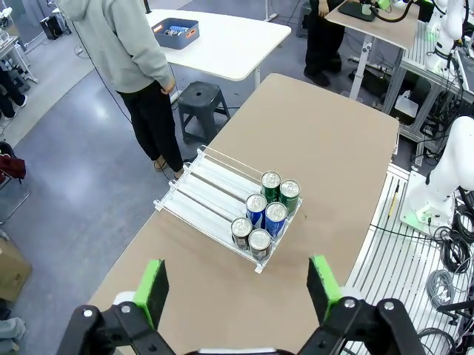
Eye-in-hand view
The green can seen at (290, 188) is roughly 5 centimeters across.
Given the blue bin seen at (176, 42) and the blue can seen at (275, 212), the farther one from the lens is the blue bin.
